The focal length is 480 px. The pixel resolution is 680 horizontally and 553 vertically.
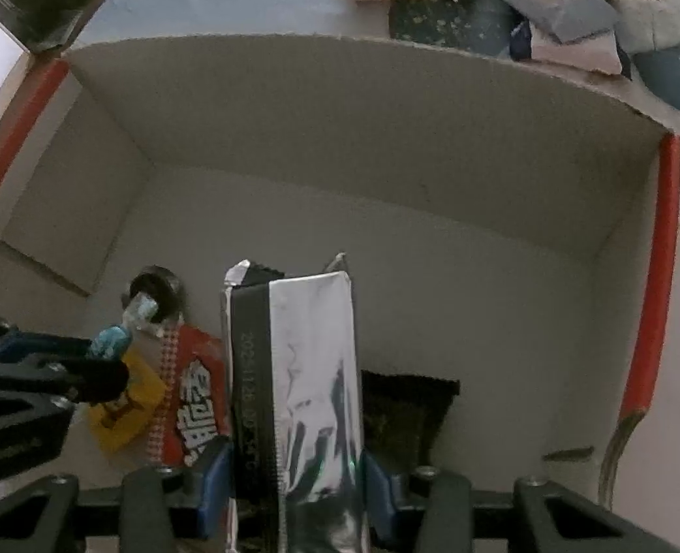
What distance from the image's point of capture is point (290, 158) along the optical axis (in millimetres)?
239

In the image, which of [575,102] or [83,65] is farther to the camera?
[83,65]

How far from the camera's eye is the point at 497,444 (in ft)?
0.644

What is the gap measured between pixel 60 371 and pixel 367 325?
137 mm

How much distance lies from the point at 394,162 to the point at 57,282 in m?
0.191

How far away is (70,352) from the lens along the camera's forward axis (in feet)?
0.552

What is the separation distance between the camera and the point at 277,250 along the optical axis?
250mm

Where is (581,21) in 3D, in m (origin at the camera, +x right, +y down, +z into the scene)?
(0.147, -0.158, 0.238)

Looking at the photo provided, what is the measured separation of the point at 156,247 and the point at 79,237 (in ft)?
0.151

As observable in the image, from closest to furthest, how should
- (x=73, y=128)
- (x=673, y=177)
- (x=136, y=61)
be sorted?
(x=673, y=177)
(x=136, y=61)
(x=73, y=128)

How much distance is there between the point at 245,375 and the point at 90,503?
0.065m

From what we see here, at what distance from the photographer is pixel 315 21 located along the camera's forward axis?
31.7cm

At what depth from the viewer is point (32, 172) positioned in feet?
0.673

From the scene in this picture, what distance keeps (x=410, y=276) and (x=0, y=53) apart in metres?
2.089

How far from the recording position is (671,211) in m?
0.115

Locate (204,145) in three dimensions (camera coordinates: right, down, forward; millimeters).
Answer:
(-73, -73, 252)

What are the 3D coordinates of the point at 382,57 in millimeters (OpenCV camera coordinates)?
(16, -76, 156)

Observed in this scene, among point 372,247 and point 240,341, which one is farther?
point 372,247

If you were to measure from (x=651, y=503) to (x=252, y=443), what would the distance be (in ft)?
0.622

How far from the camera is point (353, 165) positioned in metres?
0.226

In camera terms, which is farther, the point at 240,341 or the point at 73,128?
the point at 73,128

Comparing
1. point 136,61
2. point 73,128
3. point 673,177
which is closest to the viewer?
point 673,177

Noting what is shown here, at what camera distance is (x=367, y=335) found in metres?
0.225
